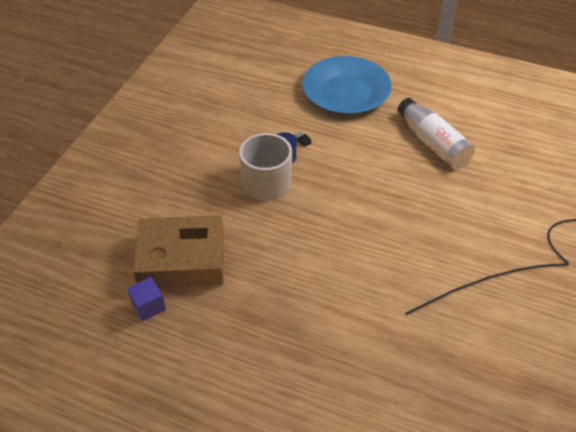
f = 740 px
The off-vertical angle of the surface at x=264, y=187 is 2 deg.
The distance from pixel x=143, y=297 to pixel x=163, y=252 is 0.07 m.
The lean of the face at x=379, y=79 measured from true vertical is 59 deg.
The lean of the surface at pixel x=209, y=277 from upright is 0 deg.
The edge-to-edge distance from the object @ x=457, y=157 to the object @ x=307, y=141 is 0.15 m.
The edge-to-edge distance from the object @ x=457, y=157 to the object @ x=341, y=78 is 0.03 m.
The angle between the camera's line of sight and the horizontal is 49 deg.
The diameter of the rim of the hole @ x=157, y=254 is 0.02 m.
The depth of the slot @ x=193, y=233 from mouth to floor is 0.02 m.
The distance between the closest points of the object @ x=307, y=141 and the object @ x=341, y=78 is 0.05 m.
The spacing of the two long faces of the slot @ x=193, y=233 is 0.02 m.
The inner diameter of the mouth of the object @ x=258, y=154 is 0.07 m.
